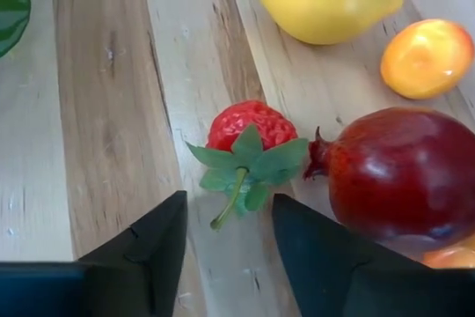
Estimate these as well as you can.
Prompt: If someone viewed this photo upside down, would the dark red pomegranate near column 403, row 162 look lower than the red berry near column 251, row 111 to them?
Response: No.

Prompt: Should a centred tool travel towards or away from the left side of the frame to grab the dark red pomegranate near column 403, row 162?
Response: Away from.

